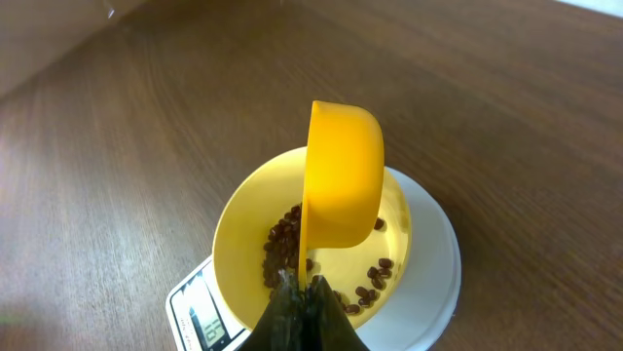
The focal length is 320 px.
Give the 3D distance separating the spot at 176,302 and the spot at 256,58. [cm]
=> They're about 33.7 cm apart.
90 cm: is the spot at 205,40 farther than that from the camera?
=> no
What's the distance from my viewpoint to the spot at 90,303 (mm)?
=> 313 mm, roughly.
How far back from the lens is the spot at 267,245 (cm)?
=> The depth is 22.8 cm.
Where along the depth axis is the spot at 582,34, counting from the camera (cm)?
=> Roughly 29.4 cm from the viewpoint.
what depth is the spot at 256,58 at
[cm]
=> 45.4 cm from the camera.
